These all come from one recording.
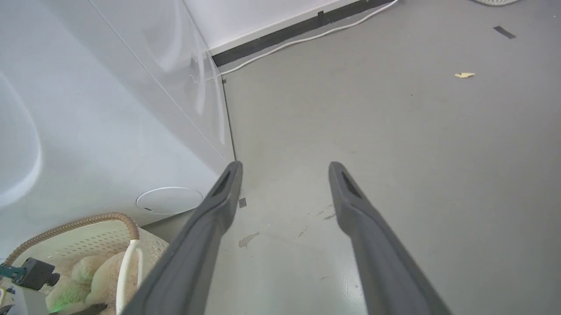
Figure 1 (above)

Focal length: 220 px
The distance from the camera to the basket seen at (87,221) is 0.345 metres.
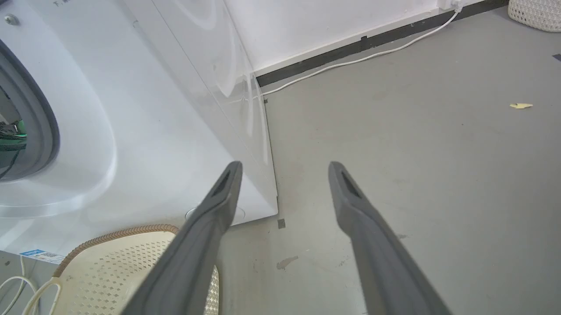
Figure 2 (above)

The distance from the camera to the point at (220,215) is 0.084 metres.
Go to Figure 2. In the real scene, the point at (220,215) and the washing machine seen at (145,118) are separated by 0.196 metres, point to point.
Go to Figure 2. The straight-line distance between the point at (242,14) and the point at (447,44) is 0.638 metres.
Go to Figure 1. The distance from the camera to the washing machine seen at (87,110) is 0.216 metres.
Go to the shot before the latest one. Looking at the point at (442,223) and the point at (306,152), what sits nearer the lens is the point at (442,223).
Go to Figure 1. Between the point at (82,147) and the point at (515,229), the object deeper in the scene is the point at (515,229).
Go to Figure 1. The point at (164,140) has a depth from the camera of 0.275 metres.
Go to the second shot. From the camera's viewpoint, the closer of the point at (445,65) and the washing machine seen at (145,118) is the washing machine seen at (145,118).
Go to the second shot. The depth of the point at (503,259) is 0.324 metres.
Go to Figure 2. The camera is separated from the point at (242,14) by 0.626 metres.
